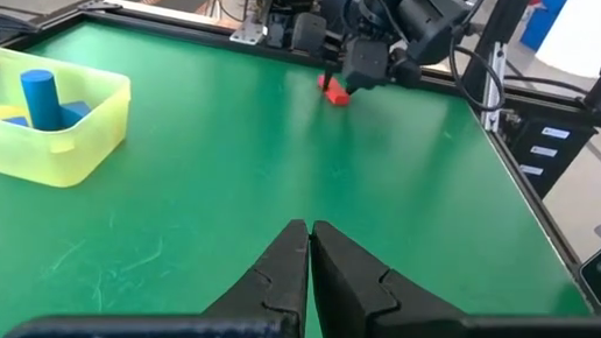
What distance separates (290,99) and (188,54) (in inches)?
8.23

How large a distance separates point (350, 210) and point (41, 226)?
284mm

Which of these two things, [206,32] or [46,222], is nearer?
[46,222]

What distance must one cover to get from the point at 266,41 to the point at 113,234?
0.482m

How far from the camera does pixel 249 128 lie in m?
0.482

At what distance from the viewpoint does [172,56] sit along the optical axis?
61.8 centimetres

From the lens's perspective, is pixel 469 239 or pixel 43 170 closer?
pixel 43 170

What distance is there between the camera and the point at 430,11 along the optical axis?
0.418 metres

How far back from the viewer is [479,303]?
331mm

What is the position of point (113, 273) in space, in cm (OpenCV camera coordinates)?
(-14.4, 8.0, 28.0)

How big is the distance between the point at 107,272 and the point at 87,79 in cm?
22.3

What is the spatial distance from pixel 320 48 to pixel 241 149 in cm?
19.4

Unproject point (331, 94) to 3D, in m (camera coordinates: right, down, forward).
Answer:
(0.046, -0.114, 0.588)

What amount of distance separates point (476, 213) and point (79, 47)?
620 millimetres

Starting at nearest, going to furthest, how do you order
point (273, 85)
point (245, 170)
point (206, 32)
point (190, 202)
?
point (190, 202) → point (245, 170) → point (273, 85) → point (206, 32)

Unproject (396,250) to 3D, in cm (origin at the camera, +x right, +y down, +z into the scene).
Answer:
(9.0, 7.7, 36.3)

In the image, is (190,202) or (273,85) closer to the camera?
(190,202)

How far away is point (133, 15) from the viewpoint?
0.709 meters

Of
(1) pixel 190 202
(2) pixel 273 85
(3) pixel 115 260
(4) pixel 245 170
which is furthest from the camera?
(2) pixel 273 85

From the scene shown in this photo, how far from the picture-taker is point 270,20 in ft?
2.147

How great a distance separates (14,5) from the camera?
283.2 cm

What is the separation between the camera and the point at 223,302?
6.1cm

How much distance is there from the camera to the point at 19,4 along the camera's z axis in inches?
113.13
